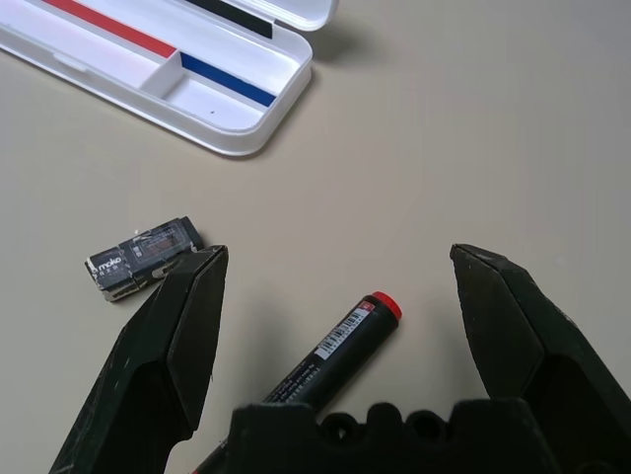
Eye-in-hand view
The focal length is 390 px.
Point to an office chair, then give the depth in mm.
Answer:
I can't spot any office chair.
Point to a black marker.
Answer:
column 335, row 346
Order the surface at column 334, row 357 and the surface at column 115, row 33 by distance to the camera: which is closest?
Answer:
the surface at column 334, row 357
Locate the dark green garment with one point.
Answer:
I can't answer that: there isn't a dark green garment in the photo.
